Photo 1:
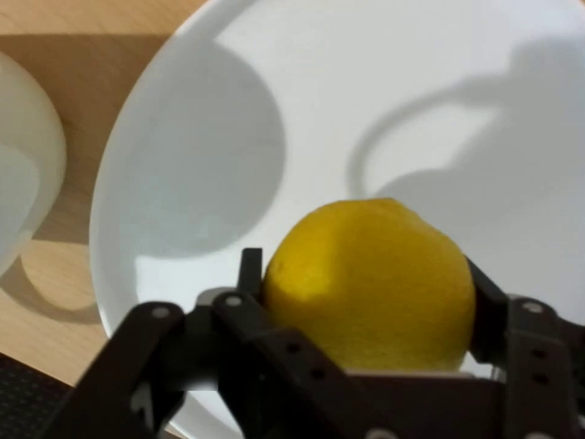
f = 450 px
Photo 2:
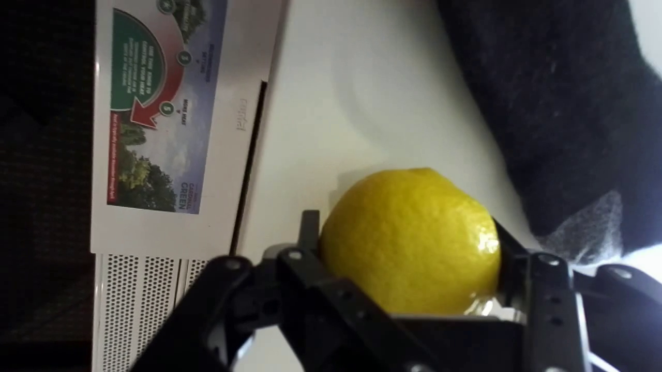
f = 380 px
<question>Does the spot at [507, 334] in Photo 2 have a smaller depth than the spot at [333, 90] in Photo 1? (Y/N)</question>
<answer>Y</answer>
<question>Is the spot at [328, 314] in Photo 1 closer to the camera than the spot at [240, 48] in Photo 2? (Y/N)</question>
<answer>Y</answer>
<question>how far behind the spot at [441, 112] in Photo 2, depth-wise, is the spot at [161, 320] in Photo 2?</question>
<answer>About 8.9 inches</answer>
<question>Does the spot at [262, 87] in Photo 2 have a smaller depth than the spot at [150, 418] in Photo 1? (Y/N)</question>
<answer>N</answer>
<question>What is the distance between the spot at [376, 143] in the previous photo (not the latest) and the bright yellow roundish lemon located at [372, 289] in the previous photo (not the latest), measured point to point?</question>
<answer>About 3.8 inches</answer>
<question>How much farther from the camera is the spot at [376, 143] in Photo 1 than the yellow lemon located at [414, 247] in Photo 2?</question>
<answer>3.1 inches</answer>
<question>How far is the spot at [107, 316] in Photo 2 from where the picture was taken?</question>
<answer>About 14.9 inches</answer>
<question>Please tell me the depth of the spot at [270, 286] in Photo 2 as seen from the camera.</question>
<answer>About 4.5 inches</answer>
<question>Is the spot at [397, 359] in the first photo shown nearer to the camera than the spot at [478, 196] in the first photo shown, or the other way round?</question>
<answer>The spot at [397, 359] in the first photo shown</answer>
